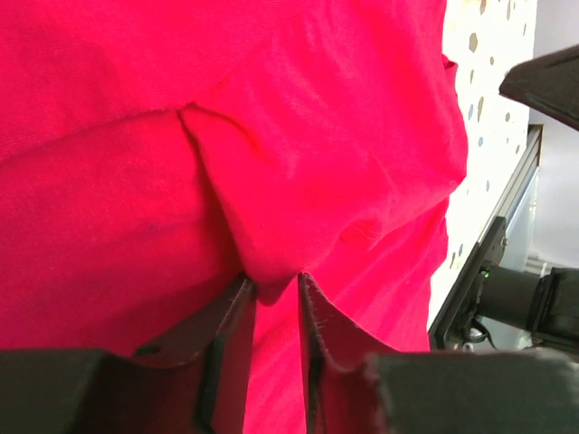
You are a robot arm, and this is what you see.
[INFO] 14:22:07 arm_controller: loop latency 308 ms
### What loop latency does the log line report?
308 ms

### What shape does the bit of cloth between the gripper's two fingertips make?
It narrows to a blunt point.

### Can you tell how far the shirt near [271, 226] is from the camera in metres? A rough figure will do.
0.13 m.

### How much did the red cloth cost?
The photo can't show that.

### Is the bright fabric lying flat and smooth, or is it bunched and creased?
It is bunched and creased, with part of it pulled up into a fold.

